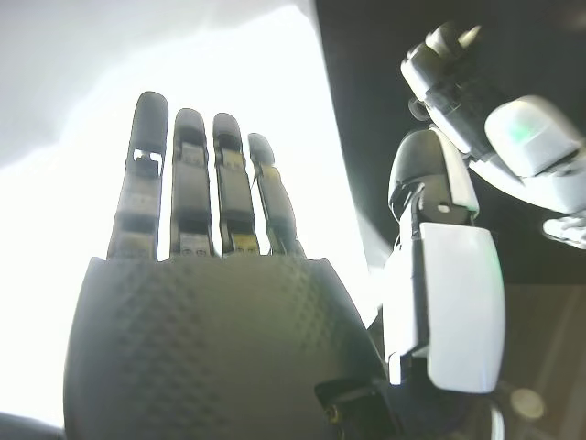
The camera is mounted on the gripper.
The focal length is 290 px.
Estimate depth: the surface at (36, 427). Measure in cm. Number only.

33.9

